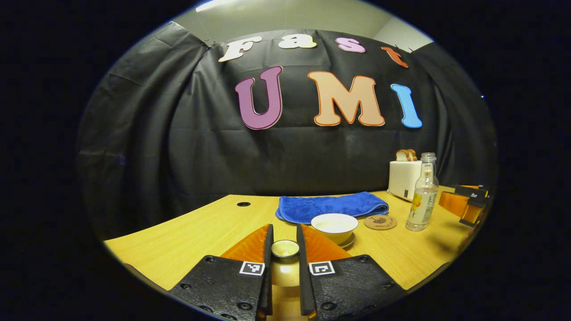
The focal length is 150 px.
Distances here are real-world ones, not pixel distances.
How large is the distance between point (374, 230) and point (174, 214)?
82.0 centimetres

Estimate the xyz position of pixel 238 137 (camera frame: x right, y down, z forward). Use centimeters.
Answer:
(-22.3, -14.5, 65.5)

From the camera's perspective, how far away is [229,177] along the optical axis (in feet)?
2.195

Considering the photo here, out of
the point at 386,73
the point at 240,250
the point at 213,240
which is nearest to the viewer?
the point at 240,250

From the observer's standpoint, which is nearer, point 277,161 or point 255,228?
point 255,228

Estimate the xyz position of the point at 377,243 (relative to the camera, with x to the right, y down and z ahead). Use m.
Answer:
(0.179, 0.175, 0.189)

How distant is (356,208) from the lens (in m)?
0.349

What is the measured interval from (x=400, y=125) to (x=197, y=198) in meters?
1.068

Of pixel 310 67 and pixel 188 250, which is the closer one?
pixel 188 250

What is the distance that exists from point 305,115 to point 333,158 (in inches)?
9.33

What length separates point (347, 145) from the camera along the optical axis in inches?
22.00

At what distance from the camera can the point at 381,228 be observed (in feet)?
0.780

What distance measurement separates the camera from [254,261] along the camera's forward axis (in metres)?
0.073

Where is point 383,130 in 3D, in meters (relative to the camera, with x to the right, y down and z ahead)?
(0.446, -0.167, 0.516)

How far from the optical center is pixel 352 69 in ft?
1.673

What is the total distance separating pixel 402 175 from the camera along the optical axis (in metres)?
0.399

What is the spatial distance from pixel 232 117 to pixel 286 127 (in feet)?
0.938

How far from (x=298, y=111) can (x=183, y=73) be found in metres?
0.747

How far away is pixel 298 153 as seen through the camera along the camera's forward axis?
0.606m

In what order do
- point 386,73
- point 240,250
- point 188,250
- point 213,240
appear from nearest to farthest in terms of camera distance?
1. point 240,250
2. point 188,250
3. point 213,240
4. point 386,73

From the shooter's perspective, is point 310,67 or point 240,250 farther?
point 310,67

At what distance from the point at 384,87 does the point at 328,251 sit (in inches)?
31.68

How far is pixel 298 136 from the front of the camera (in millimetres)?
591
